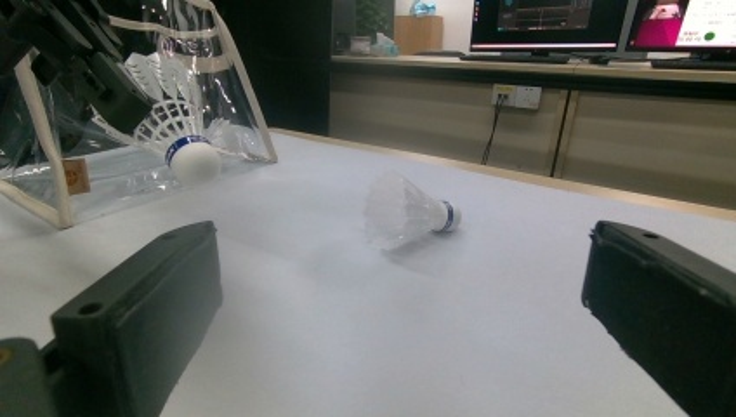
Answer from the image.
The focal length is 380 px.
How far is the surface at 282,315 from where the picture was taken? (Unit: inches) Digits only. 9.0
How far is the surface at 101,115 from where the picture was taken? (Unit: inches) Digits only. 8.2
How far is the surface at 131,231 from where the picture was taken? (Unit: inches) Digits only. 12.8
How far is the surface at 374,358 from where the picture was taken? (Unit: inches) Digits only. 7.8
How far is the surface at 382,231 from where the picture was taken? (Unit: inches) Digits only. 11.4
